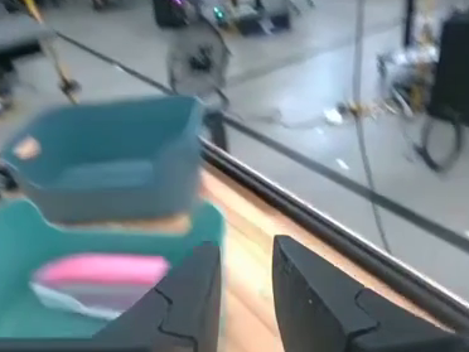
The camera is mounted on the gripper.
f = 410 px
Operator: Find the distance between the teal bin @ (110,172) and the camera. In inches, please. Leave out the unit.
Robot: 27.5
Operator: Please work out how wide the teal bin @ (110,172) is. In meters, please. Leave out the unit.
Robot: 0.254
